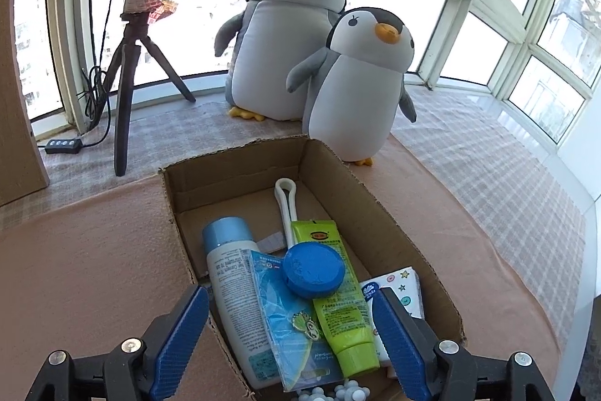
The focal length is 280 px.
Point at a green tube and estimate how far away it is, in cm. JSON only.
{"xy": [343, 315], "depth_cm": 19.9}
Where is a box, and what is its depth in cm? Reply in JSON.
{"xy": [209, 187], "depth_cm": 27.3}
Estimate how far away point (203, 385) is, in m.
0.179
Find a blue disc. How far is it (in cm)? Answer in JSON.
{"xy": [313, 269], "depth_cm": 21.2}
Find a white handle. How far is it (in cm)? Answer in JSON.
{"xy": [287, 203], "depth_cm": 29.0}
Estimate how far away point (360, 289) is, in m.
0.221
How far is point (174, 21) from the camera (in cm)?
33.9
